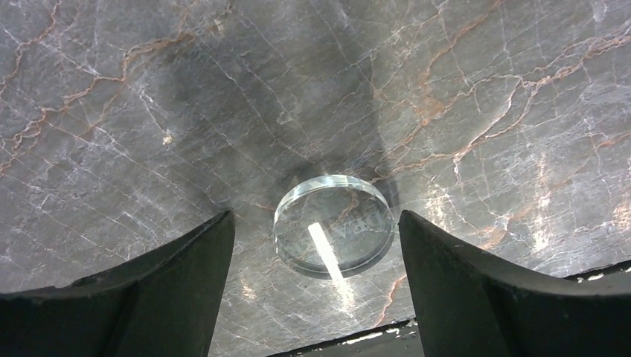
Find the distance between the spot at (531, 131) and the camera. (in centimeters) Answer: about 14 cm
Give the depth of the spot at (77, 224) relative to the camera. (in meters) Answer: about 0.15 m
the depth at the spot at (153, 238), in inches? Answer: about 6 in
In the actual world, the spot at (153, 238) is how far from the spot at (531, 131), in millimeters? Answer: about 179 mm
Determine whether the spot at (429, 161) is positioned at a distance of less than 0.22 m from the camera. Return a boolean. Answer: true
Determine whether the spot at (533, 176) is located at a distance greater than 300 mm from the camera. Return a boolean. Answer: false
